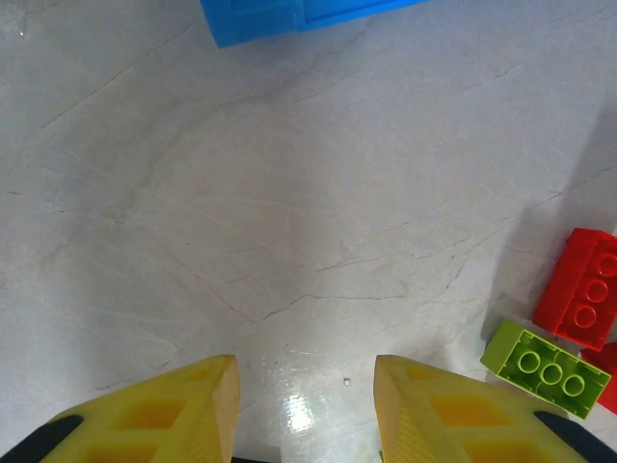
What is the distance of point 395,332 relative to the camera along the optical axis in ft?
0.760

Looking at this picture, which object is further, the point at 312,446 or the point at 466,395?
the point at 312,446

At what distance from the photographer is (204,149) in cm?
21.4

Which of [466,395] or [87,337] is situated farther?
[87,337]

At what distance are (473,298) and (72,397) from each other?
251 mm

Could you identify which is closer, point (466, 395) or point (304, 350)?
point (466, 395)

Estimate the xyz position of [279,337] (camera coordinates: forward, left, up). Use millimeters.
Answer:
(228, 14, -63)

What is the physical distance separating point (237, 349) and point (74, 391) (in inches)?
3.94

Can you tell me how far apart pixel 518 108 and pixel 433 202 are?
7.5 cm

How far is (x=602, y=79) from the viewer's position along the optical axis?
0.733ft

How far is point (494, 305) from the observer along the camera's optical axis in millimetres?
234

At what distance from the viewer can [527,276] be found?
0.233 meters

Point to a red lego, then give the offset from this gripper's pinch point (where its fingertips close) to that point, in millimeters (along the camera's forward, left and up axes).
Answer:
(584, 299), offset (122, -161, -3)

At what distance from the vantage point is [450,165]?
0.223m

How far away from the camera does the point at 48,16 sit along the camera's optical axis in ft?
0.662

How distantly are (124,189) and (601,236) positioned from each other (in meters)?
0.269

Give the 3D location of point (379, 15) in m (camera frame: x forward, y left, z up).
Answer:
(0.212, -0.043, 0.123)

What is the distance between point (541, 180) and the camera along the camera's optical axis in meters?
0.228
